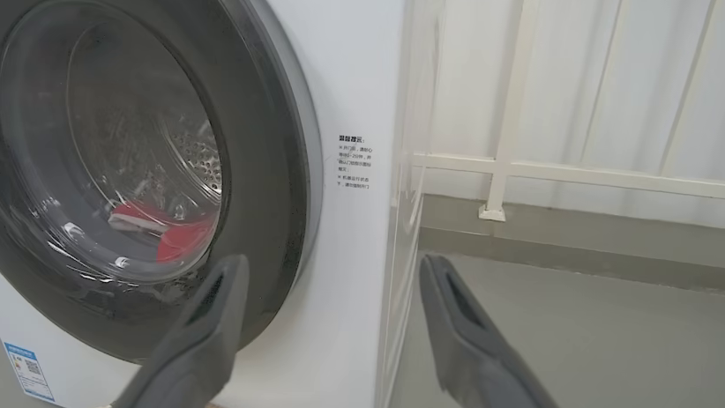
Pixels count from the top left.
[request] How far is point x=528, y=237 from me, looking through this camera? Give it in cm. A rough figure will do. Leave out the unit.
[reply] 123
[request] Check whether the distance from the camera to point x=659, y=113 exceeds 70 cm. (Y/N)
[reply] Y.
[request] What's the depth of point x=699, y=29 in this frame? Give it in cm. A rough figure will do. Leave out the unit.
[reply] 116
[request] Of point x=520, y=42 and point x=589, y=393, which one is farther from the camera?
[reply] point x=520, y=42
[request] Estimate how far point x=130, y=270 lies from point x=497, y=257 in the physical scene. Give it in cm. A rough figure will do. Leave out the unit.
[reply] 100
